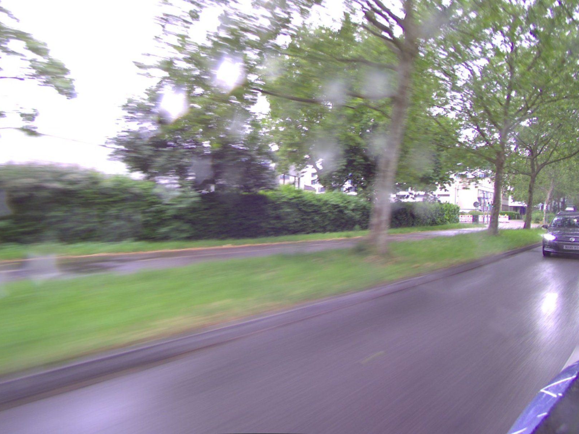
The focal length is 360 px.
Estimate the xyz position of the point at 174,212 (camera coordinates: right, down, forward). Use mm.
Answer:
(-5031, -212, 15376)

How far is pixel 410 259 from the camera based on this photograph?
1002cm

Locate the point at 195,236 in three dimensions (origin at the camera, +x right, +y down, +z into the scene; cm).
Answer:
(-439, 86, 1648)

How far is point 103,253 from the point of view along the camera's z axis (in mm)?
10805

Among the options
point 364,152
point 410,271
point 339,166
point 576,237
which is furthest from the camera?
point 364,152

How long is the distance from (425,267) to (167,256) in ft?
22.9

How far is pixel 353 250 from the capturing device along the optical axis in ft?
35.5

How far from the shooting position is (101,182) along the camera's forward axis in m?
13.2

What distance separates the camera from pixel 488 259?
1176 centimetres

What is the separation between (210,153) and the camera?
52.8ft

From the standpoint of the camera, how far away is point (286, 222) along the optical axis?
20.9 meters

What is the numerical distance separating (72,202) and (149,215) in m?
2.96

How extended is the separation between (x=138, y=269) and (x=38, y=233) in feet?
22.7

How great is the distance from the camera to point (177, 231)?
15.0 metres

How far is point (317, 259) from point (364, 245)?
153 centimetres

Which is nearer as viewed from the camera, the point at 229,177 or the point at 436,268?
the point at 436,268

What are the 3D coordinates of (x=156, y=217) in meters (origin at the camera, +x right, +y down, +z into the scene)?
(-5.70, 0.02, 14.99)

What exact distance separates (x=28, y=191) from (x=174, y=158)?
6.05 m

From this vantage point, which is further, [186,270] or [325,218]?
[325,218]

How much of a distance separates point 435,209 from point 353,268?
107 ft

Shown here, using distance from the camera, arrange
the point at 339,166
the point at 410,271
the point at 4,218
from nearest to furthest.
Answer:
the point at 410,271, the point at 4,218, the point at 339,166

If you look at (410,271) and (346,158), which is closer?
(410,271)

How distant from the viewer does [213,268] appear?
7.81 meters
